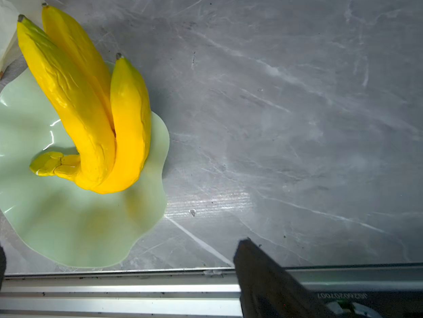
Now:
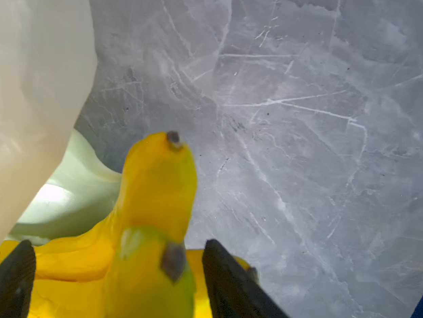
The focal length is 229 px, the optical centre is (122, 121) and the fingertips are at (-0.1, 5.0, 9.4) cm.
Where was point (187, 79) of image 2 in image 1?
[137, 14]
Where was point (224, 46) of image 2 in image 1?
out of view
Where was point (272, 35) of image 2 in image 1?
out of view
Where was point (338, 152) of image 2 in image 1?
out of view
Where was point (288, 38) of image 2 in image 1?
out of view
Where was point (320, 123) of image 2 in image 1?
out of view
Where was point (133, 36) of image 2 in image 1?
[96, 9]
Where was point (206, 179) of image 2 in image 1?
[184, 75]
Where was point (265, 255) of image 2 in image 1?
[285, 127]
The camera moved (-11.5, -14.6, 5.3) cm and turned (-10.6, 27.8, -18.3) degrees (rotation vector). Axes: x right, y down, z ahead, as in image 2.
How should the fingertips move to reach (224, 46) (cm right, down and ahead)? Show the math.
Match in image 1: out of view, so can't triangulate
Depth ≈ 18.4 cm
Right of the camera ≈ 8.2 cm
Down from the camera ≈ -5.6 cm
From the fingertips = (right, down, depth) - fingertips = (8.2, -5.6, 18.4) - (-0.1, 5.0, 9.4) = (8.3, -10.6, 9.0) cm
Between the fingers? no
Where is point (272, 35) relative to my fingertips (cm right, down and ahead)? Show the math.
Match in image 1: out of view, so can't triangulate
Depth ≈ 18.7 cm
Right of the camera ≈ 12.3 cm
Down from the camera ≈ -6.6 cm
From the fingertips = (right, down, depth) - fingertips = (12.3, -6.6, 18.7) - (-0.1, 5.0, 9.4) = (12.4, -11.6, 9.3) cm
Between the fingers? no
